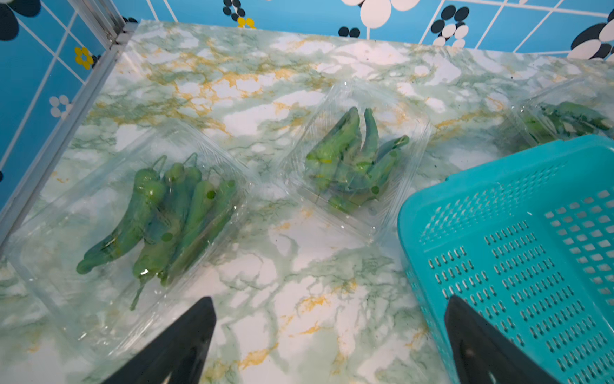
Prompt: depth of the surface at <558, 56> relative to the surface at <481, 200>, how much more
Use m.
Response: 0.220 meters.

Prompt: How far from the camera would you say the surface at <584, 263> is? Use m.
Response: It's about 0.256 meters away.

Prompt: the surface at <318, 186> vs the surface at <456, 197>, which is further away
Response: The surface at <318, 186>, I'd say.

